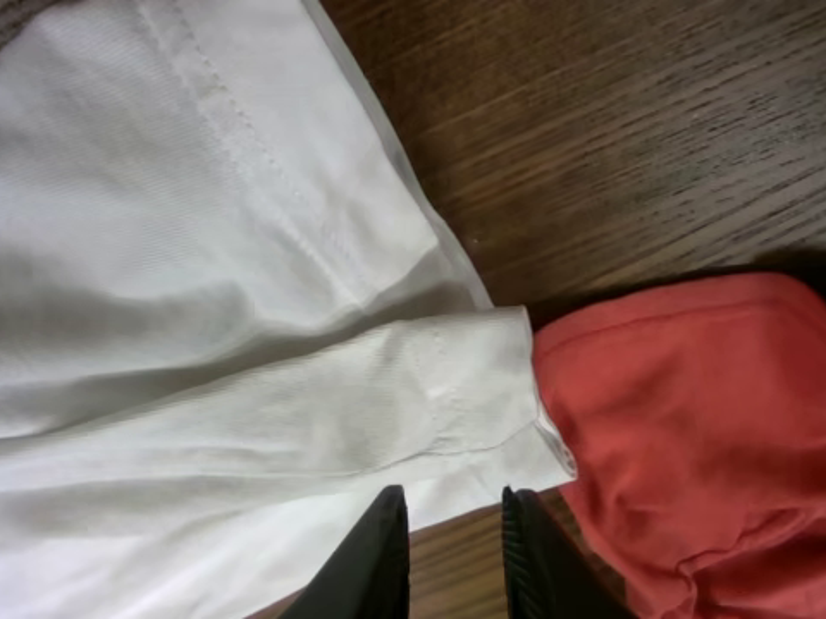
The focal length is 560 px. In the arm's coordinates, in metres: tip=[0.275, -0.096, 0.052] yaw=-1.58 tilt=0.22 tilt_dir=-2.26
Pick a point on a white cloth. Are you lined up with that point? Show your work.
White cloth: pixel (191, 384)
Where the gripper would land: (440, 374)
Offset right in the image ≈ -0.057 m
Offset up in the image ≈ -0.003 m
Image right, in the arm's axes = (cos(yaw), sin(yaw)) = (cos(-1.58), sin(-1.58)) = (-0.009, -1.000)
Image up, in the arm's axes = (-sin(yaw), cos(yaw)) = (1.000, -0.009)
Move = offset right * image right + offset up * image up = -0.057 * (-0.009, -1.000) + (-0.003) * (1.000, -0.009) = (-0.002, 0.057) m
Goal = tip + move = (0.275, -0.096) + (-0.002, 0.057) = (0.273, -0.039) m
Distance to move = sqrt((-0.002)^2 + 0.057^2) = 0.057 m
Lined up (within 0.02 m)? 0.057 >= 0.02, so no
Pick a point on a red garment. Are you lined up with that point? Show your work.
Red garment: pixel (801, 447)
Where the gripper would land: (440, 374)
Offset right in the image ≈ 0.125 m
Offset up in the image ≈ -0.061 m
Image right, in the arm's axes = (cos(yaw), sin(yaw)) = (cos(-1.58), sin(-1.58)) = (-0.009, -1.000)
Image up, in the arm's axes = (-sin(yaw), cos(yaw)) = (1.000, -0.009)
Move = offset right * image right + offset up * image up = 0.125 * (-0.009, -1.000) + (-0.061) * (1.000, -0.009) = (-0.062, -0.124) m
Goal = tip + move = (0.275, -0.096) + (-0.062, -0.124) = (0.213, -0.220) m
Distance to move = sqrt((-0.062)^2 + (-0.124)^2) = 0.139 m
Lined up (within 0.02 m)? 0.139 >= 0.02, so no
